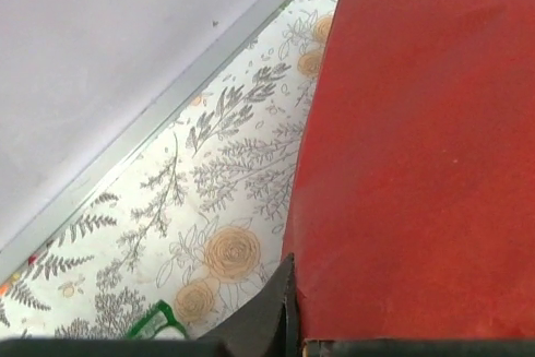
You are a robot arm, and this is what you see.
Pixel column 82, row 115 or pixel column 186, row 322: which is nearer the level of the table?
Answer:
pixel column 186, row 322
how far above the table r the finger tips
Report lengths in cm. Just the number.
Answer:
13.8
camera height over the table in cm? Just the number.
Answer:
28.2
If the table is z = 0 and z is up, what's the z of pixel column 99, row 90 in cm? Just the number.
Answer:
3.6
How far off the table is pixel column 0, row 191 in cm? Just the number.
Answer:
2.9
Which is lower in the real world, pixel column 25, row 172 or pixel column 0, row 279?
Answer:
pixel column 0, row 279
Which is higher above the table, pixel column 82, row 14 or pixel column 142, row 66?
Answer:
pixel column 82, row 14
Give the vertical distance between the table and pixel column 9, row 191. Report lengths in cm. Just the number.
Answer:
2.5
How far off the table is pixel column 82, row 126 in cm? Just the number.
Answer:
2.2
